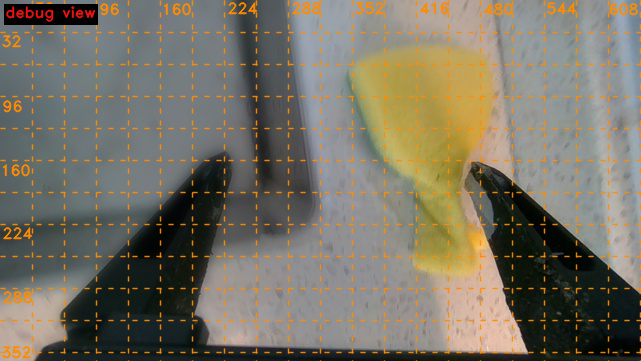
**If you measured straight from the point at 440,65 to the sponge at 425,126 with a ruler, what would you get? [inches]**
Estimated: 1.2 inches.

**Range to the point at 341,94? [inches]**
5.5 inches from the camera.

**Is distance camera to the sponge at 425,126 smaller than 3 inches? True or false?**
false

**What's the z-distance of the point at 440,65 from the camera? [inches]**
Maybe 5.5 inches.

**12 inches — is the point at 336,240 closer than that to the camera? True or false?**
true

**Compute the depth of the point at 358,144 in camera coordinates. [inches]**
The depth is 5.5 inches.

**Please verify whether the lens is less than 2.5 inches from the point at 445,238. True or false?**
false

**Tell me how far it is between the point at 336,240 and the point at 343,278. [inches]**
Roughly 0.6 inches.

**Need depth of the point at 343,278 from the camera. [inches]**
Somewhere near 5.4 inches.

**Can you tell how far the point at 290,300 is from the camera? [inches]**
About 5.3 inches from the camera.

